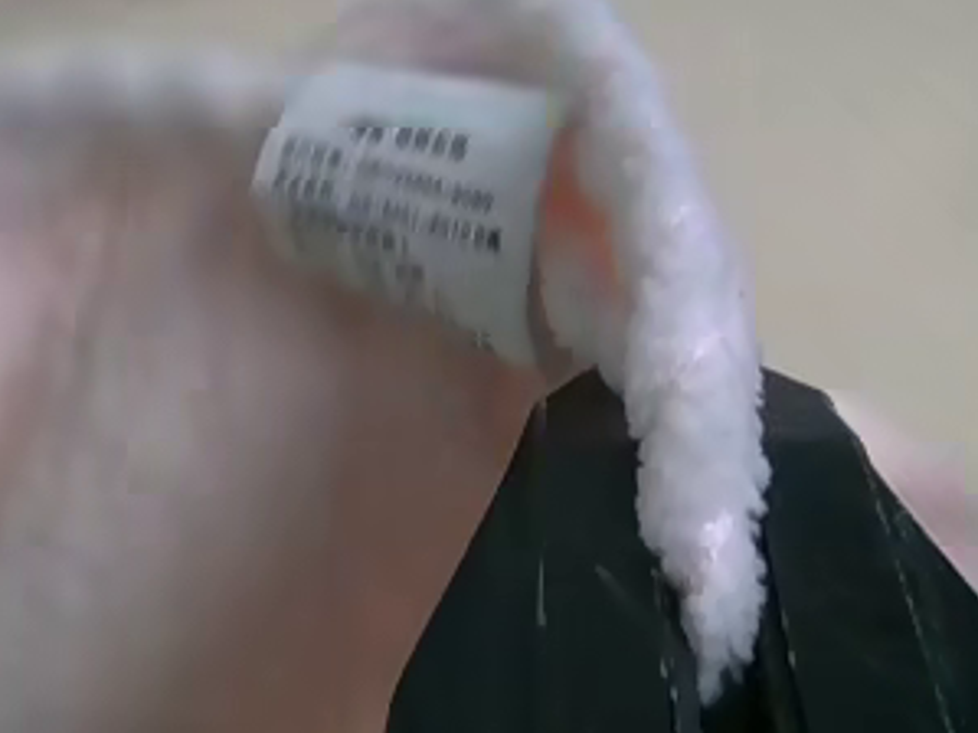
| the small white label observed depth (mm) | 96 |
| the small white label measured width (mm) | 18 |
